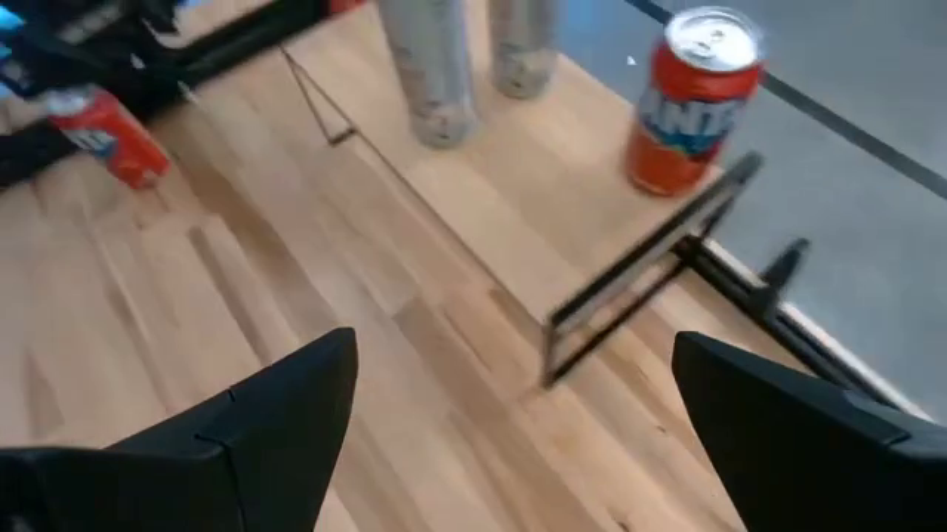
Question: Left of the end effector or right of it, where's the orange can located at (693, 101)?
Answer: I'm going with right.

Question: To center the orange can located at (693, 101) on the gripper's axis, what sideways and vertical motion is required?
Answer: Go 112 mm right and 48 mm up.

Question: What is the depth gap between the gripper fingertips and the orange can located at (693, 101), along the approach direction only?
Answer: 199 mm more.

